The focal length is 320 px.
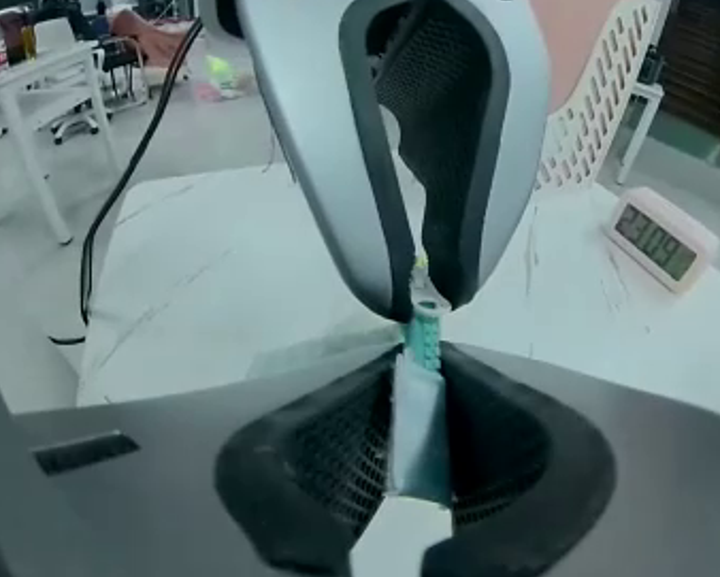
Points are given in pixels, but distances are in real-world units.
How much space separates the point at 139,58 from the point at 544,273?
339.7 cm

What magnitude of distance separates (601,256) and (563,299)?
0.106 meters

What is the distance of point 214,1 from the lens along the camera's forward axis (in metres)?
0.092

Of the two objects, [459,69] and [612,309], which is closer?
[459,69]

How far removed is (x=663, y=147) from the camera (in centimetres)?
214.2

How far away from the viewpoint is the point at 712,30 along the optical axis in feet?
5.189

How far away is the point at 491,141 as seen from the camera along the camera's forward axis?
0.296 ft

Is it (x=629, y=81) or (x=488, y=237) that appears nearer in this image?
(x=488, y=237)

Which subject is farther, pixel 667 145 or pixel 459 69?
pixel 667 145

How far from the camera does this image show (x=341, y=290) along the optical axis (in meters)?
0.302

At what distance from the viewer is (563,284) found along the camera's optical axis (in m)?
0.303

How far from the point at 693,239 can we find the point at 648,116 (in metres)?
2.232

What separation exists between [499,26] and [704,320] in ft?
1.333

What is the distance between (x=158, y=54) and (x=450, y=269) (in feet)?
11.163

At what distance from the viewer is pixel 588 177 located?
1.303 ft

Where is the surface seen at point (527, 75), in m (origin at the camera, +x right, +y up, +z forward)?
(0.057, 0.071, 0.084)

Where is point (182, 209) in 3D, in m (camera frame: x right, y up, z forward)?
(-0.213, 0.081, 0.364)

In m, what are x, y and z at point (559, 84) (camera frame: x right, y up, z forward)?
(0.219, 0.217, 0.261)

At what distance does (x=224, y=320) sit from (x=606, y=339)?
33.7 cm

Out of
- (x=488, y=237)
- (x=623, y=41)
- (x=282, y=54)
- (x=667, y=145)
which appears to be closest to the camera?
(x=282, y=54)

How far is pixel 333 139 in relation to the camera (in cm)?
8.5

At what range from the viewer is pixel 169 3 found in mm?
2574

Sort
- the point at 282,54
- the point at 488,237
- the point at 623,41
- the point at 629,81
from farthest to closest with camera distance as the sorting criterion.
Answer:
the point at 629,81 > the point at 623,41 > the point at 488,237 > the point at 282,54
